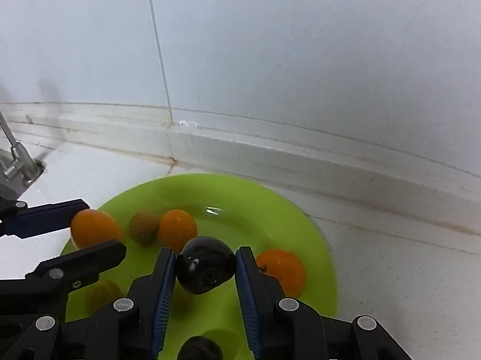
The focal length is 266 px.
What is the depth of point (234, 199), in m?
0.231
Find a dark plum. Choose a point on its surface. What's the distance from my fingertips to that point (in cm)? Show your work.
Where the fingertips would meet: pixel (206, 256), depth ≈ 12.9 cm
Dark plum: pixel (204, 265), depth ≈ 10.7 cm
Ahead = object depth - fingertip depth = 10.7 - 12.9 = -2.2 cm
Right of the fingertips ≈ -0.1 cm
Down from the fingertips ≈ -0.2 cm
Straight-line distance = √(ahead² + right² + down²) = √((-2.2)² + (-0.1)² + (-0.2)²) = 2.2 cm
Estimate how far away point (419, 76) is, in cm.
14.0
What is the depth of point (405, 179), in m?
0.190
